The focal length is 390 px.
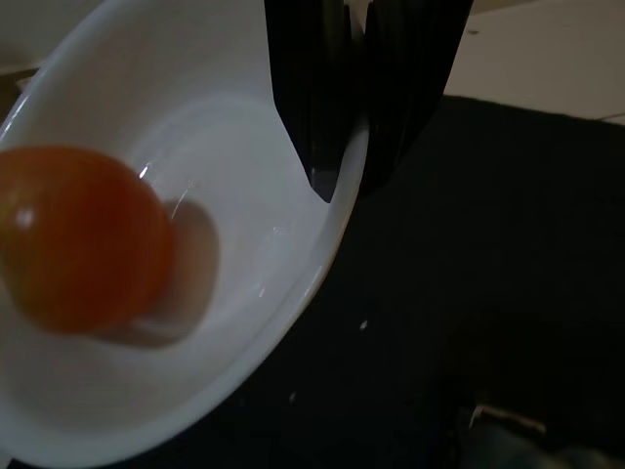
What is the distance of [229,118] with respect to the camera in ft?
0.503

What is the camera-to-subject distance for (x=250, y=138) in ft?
0.481

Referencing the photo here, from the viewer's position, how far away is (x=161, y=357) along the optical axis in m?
0.131

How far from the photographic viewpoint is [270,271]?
12.5 cm

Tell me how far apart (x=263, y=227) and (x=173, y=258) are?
3.8cm

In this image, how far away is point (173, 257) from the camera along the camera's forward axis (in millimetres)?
143

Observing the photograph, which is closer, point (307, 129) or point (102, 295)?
point (307, 129)

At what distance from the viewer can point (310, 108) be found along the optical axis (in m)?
0.069

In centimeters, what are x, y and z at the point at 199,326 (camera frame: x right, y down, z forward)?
(-3.9, 3.0, 13.3)

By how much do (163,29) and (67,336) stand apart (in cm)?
12.2

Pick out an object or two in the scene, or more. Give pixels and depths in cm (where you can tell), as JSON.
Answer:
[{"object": "white bowl", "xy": [244, 321]}, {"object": "orange fruit", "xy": [82, 240], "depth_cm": 11.5}]

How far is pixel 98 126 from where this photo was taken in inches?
6.69

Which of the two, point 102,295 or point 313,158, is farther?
point 102,295

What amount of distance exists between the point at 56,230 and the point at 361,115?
93 millimetres

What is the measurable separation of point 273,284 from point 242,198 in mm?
37

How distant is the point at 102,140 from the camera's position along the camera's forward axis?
17.1cm

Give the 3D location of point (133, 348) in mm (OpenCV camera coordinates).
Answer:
(-63, 38, 136)
